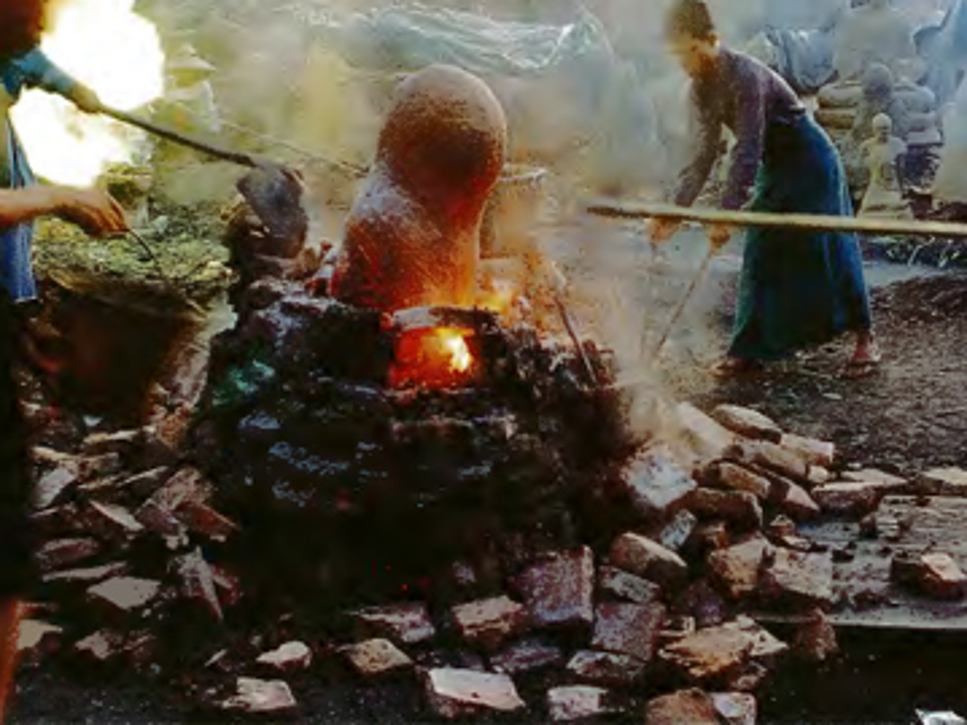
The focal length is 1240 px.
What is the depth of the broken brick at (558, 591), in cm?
393.9
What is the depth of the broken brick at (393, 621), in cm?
386.5
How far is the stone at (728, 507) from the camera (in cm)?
429.7
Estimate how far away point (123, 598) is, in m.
3.94
